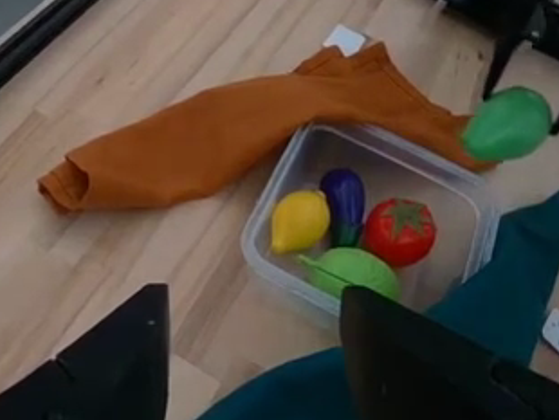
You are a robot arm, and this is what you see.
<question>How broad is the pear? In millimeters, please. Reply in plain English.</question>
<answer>A grasp on the pear requires a jaw opening of about 59 millimeters.</answer>
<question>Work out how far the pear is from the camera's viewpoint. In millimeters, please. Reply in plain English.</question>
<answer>The camera depth at the pear is 382 millimeters.</answer>
